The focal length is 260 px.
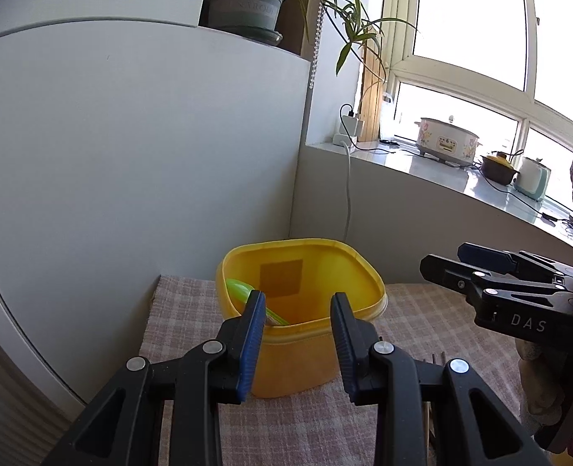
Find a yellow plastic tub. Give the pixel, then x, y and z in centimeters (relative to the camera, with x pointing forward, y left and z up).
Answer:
[316, 358], at (20.4, -2.6, -11.0)

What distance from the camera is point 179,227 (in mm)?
366

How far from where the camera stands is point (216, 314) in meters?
0.339

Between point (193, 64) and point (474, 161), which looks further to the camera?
point (474, 161)

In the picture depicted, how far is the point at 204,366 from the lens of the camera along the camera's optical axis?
0.224ft

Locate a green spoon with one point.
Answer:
(239, 290)

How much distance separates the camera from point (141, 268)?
32.5 centimetres

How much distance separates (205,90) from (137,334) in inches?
15.27

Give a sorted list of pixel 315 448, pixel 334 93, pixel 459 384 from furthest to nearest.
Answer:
1. pixel 334 93
2. pixel 315 448
3. pixel 459 384

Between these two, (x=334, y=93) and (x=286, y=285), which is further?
(x=334, y=93)

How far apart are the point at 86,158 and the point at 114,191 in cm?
5.7

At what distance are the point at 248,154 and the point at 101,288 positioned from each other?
32.6 centimetres

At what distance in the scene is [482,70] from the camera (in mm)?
736

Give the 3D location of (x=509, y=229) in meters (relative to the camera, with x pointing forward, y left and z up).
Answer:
(0.373, -0.448, 0.008)

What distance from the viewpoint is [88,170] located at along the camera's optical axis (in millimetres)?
213

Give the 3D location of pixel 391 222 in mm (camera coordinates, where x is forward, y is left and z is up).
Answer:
(520, -225, 24)

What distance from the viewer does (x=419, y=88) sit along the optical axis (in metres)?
0.966

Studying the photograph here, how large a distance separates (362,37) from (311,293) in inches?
14.80

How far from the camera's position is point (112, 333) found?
30.0 cm
